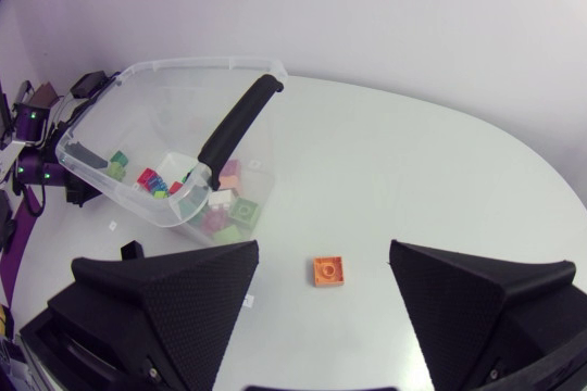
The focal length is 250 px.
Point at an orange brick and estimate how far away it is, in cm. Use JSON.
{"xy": [328, 270], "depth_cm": 27.3}
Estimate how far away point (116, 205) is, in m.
0.323
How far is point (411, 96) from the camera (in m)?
0.504
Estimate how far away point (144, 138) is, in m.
0.328
